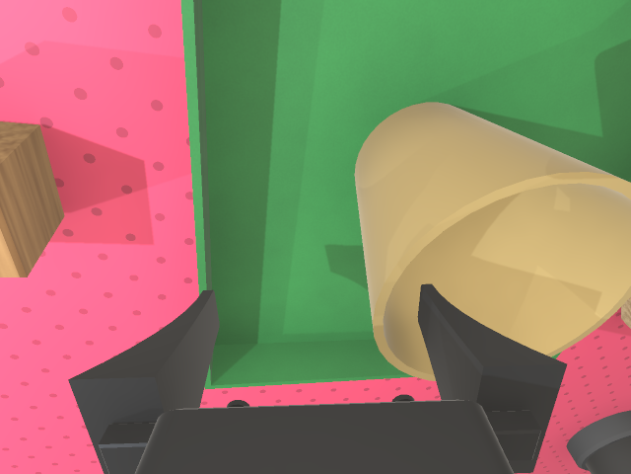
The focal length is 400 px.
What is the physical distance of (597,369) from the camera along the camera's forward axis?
1.064 ft

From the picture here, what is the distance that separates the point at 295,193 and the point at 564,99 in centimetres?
12.1

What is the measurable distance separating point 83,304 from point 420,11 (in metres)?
0.20

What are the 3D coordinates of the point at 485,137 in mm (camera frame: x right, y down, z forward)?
(49, -29, 115)

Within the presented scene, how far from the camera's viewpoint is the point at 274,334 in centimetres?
23.4

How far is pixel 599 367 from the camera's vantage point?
323mm

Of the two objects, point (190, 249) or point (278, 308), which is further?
point (278, 308)

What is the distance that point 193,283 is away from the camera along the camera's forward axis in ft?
0.67

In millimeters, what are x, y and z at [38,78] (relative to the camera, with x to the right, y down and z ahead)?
(-94, -54, 138)

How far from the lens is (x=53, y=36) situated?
13.1 centimetres

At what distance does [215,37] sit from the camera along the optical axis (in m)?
0.14

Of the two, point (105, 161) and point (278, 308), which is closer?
point (105, 161)

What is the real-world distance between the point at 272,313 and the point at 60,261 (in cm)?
10.5

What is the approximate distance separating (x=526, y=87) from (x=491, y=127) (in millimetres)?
55

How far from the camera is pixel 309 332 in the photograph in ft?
0.78

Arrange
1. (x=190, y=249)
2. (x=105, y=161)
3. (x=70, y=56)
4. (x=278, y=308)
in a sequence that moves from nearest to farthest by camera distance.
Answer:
(x=70, y=56) → (x=105, y=161) → (x=190, y=249) → (x=278, y=308)

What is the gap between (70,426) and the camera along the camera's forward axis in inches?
10.48
